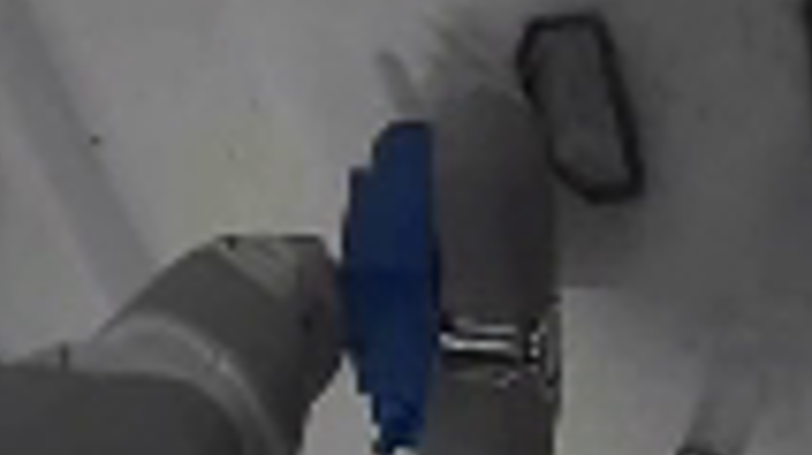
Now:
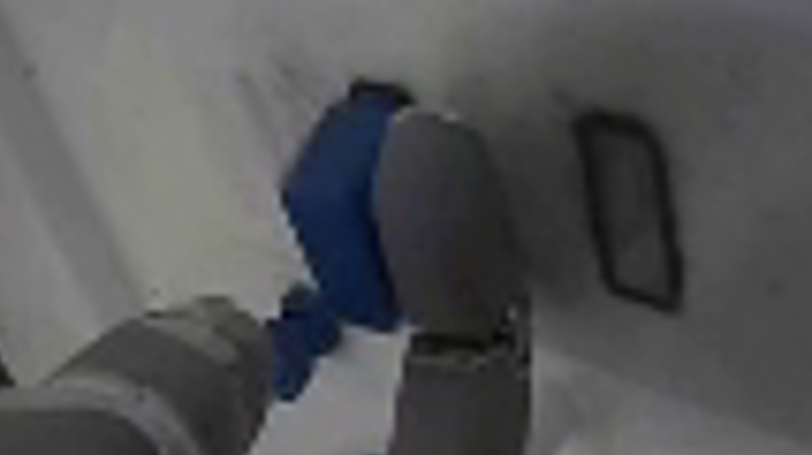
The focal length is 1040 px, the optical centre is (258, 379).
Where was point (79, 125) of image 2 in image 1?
[153, 197]
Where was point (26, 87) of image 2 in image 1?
[91, 163]
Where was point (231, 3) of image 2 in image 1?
out of view
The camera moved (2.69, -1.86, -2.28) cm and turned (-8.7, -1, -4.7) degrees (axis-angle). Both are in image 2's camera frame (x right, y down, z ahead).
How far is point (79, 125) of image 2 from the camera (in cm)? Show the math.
In image 1: (153, 197)
Lens distortion: too large to triangulate
Estimated depth ≈ 23.6 cm
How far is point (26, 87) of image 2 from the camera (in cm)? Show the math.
In image 1: (91, 163)
Lens distortion: too large to triangulate
Estimated depth ≈ 23.8 cm
